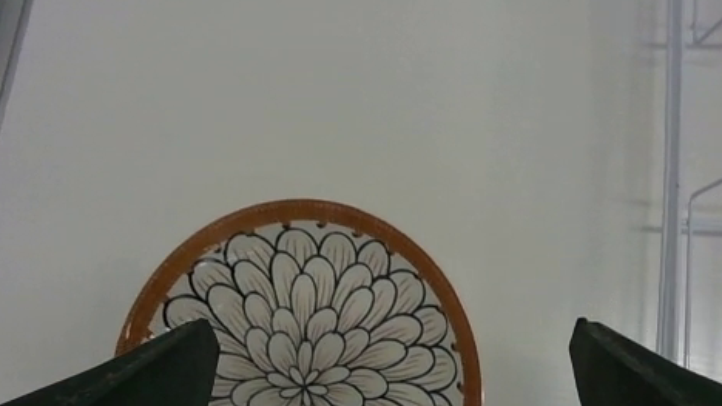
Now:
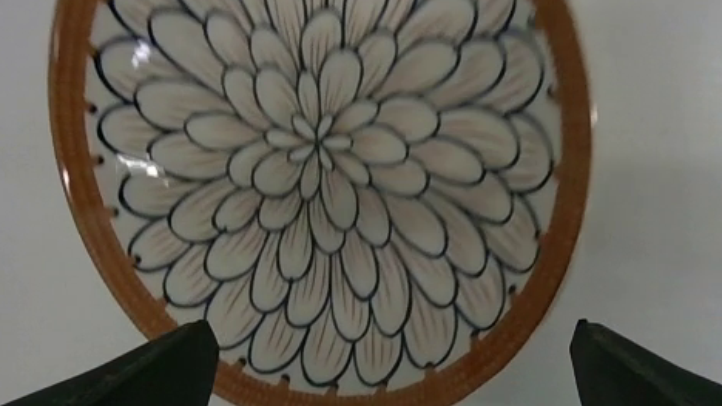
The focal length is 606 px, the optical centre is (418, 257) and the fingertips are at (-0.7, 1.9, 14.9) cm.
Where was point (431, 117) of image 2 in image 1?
[383, 385]
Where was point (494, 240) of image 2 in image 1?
out of view
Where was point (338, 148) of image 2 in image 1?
[317, 393]
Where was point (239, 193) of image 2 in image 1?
out of view
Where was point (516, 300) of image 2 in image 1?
out of view
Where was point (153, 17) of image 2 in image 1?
[213, 287]
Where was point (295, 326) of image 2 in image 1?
out of view
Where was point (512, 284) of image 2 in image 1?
out of view
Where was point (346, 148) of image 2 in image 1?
[322, 394]
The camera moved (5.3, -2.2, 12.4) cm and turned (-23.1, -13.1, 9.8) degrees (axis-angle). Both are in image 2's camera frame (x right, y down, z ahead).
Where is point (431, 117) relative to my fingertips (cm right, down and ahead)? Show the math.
Same point in image 1: (383, 385)
Lens distortion: small
Without the rotation = (383, 385) rotated by (23.1, 13.1, -9.8) degrees = (525, 129)
Parallax in x = 525 - 431 = 94 px
Pixels from centre = 525 - 418 = 107 px
Depth = (focal length · move right - pixels from centre · move ahead) / parallax = (606 · 5.3 - 107 · 12.4) / 94 = (3211.8 - 1326.8) / 94 = 1885 / 94 = 20.1 cm
Right of the camera = (x - centre x) · depth / focal length = (431 - 418) · 20.1 / 606 = 0.4 cm
Down from the camera = (y - centre y) · depth / focal length = (117 - 257) · 20.1 / 606 = -4.6 cm
Offset = (right, down, depth) - fingertips = (0.4, -4.6, 20.1) - (-0.7, 1.9, 14.9) = (1.1, -6.5, 5.2) cm
Would closing now pinch that exact spot? no
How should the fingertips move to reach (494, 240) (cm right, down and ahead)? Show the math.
Same point in image 1: out of view, so can't triangulate
Depth ≈ 20.0 cm
Right of the camera = (x - centre x) · depth / focal length = (494 - 418) · 20.0 / 606 = 2.5 cm
Down from the camera = (y - centre y) · depth / focal length = (240 - 257) · 20.0 / 606 = -0.6 cm
Offset = (right, down, depth) - fingertips = (2.5, -0.6, 20.0) - (-0.7, 1.9, 14.9) = (3.2, -2.5, 5.1) cm
Would closing now pinch that exact spot? no
